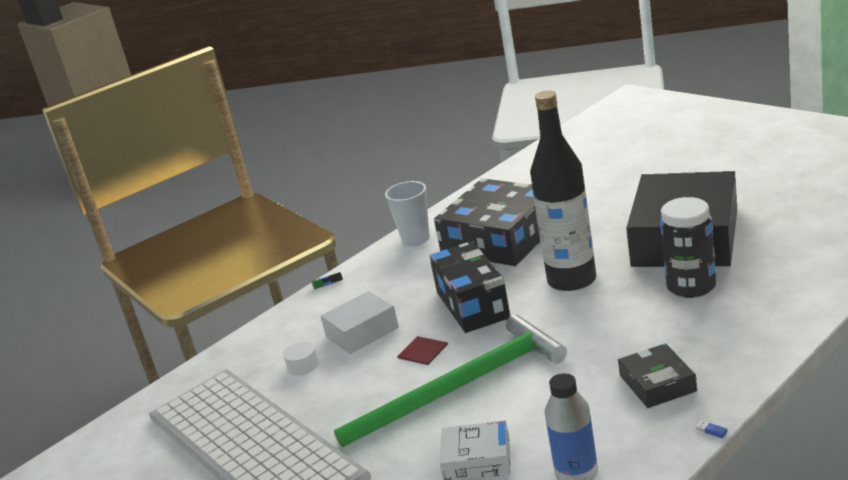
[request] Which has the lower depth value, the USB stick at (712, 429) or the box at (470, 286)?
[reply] the USB stick
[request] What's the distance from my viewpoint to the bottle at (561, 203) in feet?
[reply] about 5.2 feet
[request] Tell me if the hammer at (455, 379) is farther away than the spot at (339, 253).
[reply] nope
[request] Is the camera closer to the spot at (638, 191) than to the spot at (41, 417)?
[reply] yep
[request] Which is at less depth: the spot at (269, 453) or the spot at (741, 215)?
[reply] the spot at (269, 453)
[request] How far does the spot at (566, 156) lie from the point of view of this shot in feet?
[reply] about 5.2 feet
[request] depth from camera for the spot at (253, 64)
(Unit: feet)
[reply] about 16.2 feet
